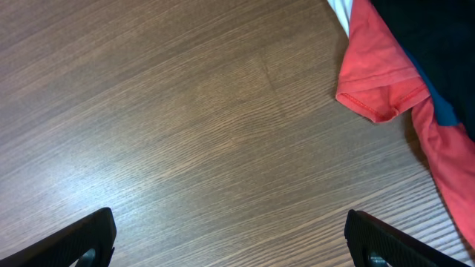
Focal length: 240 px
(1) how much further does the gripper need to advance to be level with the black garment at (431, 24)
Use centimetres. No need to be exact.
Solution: 23
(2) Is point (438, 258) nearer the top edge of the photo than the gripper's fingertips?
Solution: no
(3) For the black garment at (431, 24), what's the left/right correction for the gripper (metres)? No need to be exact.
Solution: 0.22 to the right
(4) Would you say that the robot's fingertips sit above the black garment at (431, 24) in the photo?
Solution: no
